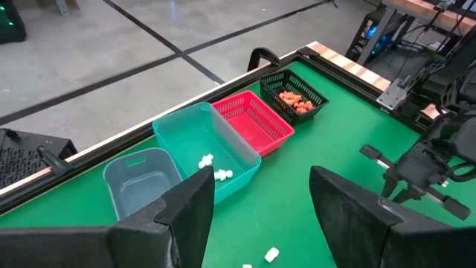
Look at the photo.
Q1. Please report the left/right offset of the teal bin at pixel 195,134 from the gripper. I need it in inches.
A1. left: 4.2 inches

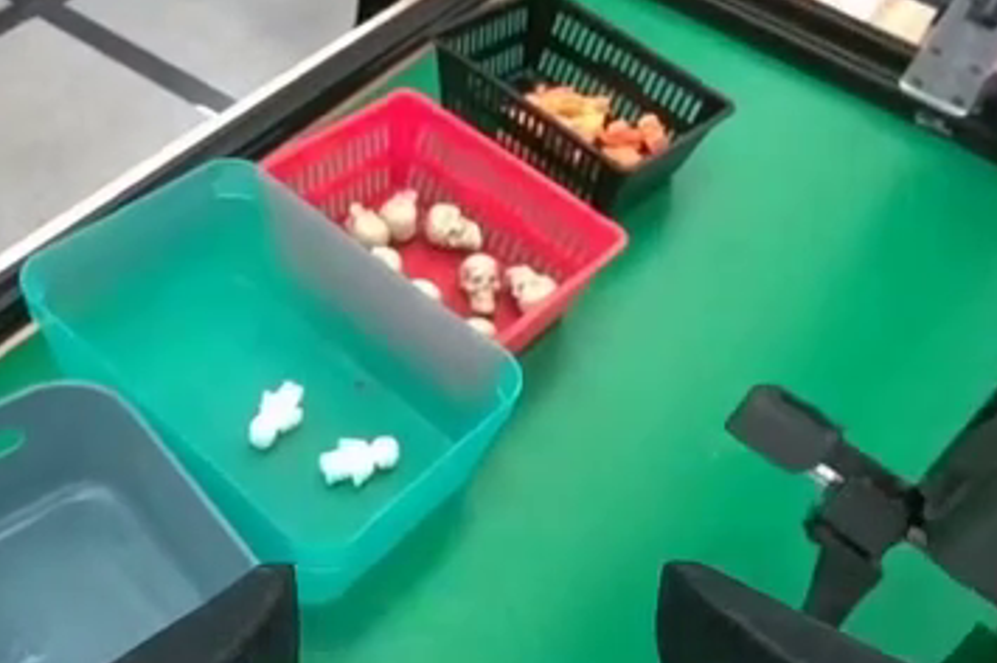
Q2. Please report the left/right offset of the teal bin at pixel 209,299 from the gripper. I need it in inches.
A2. left: 4.1 inches

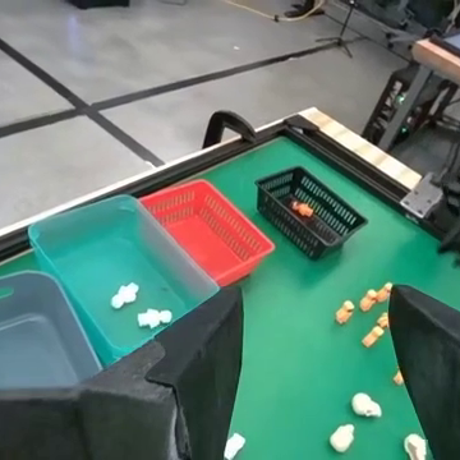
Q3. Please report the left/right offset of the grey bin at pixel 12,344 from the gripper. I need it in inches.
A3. left: 10.7 inches

